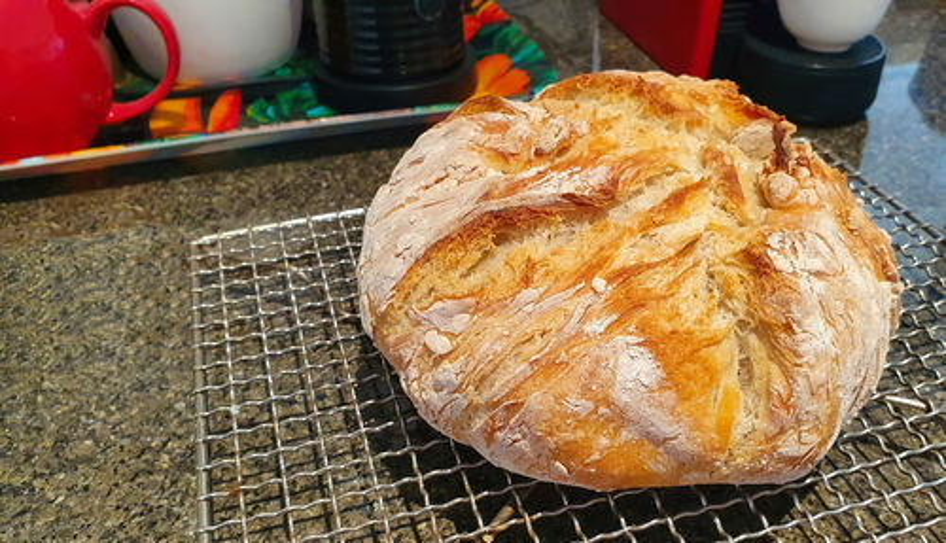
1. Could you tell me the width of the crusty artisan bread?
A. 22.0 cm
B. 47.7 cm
A. 22.0 cm
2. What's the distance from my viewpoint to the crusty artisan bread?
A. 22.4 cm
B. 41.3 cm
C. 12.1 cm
B. 41.3 cm
